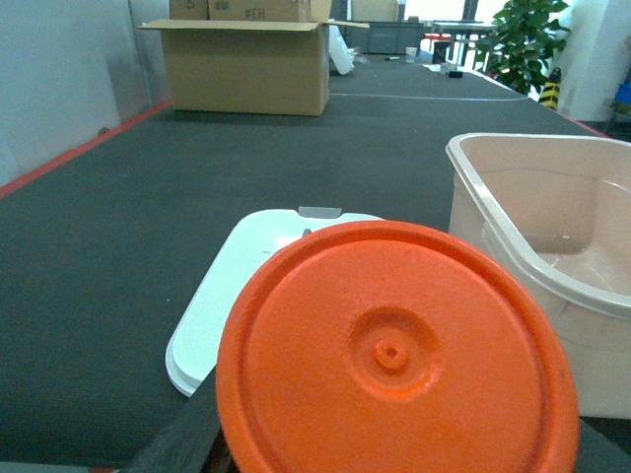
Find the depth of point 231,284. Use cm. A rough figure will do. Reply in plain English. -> Point 231,284 sits 46 centimetres from the camera.
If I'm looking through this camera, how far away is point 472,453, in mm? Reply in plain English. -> Seen from the camera, point 472,453 lies at a depth of 60 millimetres.
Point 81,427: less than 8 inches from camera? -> no
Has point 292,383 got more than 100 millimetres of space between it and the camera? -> no
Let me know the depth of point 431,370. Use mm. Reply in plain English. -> The distance from the camera to point 431,370 is 65 millimetres.
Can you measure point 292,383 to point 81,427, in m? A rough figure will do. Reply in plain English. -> A straight line from point 292,383 to point 81,427 would be 0.35 metres long.
